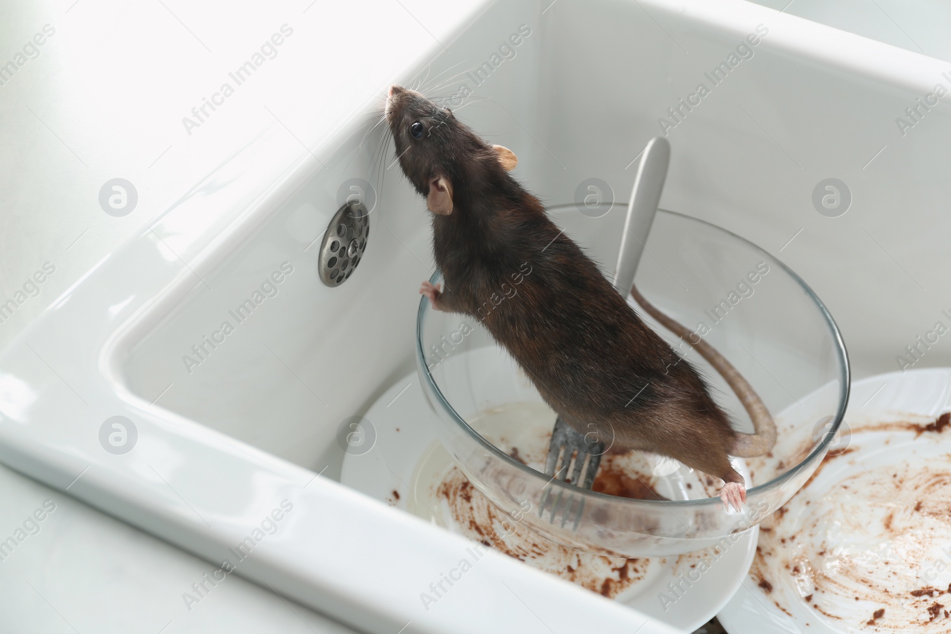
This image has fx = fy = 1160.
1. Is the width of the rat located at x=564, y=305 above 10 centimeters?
no
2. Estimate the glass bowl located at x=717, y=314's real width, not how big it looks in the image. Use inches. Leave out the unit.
8.1
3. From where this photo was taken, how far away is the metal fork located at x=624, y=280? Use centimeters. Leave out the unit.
58.9
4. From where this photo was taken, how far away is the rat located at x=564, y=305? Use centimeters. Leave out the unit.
49.3
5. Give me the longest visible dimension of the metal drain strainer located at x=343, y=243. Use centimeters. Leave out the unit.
4.0
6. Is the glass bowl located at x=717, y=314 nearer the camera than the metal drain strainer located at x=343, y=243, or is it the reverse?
metal drain strainer
